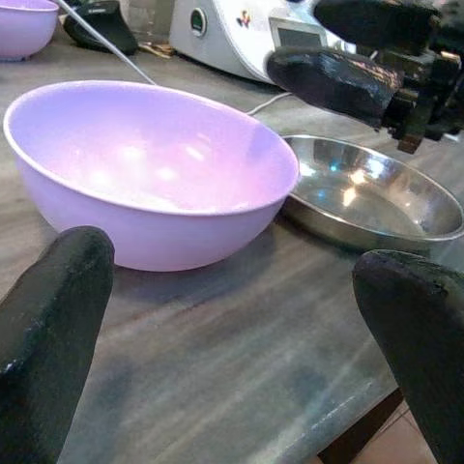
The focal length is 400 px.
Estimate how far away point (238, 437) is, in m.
0.15
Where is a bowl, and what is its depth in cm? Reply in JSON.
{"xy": [152, 163], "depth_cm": 26.4}
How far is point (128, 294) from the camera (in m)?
0.19
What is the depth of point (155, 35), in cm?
70.8
